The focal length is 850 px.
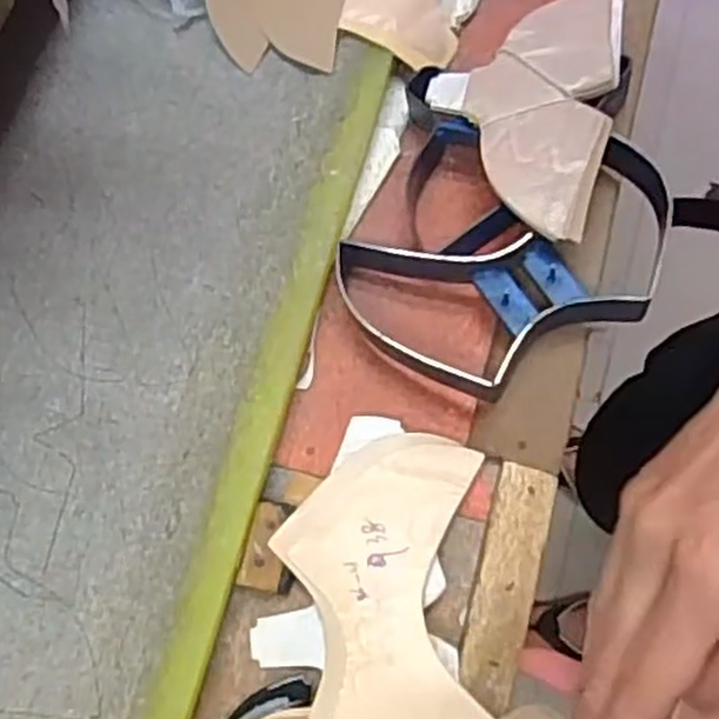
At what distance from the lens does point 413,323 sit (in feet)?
1.80

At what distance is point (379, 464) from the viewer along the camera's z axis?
0.50 m

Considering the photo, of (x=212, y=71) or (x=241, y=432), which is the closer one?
(x=241, y=432)

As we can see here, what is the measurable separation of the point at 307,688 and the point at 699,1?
1.76 metres

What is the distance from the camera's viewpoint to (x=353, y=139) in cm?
55.1

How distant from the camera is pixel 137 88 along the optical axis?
57.5cm

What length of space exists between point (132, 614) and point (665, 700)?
0.932 feet

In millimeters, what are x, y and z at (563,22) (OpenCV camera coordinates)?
(130, -217, 550)

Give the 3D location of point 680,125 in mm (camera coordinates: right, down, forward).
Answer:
(610, -450, 1656)

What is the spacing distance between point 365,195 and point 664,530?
0.33 meters

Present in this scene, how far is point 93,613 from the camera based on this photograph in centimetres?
46.5

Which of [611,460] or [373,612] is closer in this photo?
[373,612]

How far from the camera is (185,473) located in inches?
19.13

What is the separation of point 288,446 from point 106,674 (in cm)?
16.4

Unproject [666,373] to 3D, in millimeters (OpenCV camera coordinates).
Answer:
(298, 13, 854)

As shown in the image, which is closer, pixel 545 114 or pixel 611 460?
pixel 545 114

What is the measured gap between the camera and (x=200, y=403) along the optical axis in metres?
0.50

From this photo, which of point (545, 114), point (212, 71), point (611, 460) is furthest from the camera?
point (611, 460)

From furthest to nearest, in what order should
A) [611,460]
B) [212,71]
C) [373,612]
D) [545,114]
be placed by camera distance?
1. [611,460]
2. [212,71]
3. [545,114]
4. [373,612]

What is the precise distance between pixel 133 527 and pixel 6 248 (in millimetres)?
204

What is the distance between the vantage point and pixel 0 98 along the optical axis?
56.8 cm

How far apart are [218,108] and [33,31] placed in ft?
0.47

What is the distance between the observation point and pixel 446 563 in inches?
19.53
